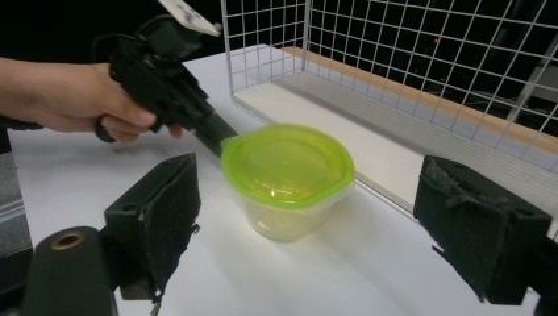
Need depth of the lime-green lid at <286, 178> from the camera. (in m) Format: JSON
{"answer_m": 0.222}
Where along the depth axis is the surface at <126, 62>, counting from the camera? (in m) Format: JSON
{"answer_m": 0.242}
Relative to the camera, is the surface at <99, 107> farther off than the surface at <421, 213>? Format: JSON
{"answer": true}
Out of the surface at <141, 112> and the surface at <387, 282>, which one is the farther away? Format: JSON
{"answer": "surface at <141, 112>"}
What's the camera depth reading for the surface at <113, 103>? (in m) Format: JSON
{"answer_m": 0.261}
Range to the surface at <44, 91>? (in m) Format: JSON
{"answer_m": 0.257}
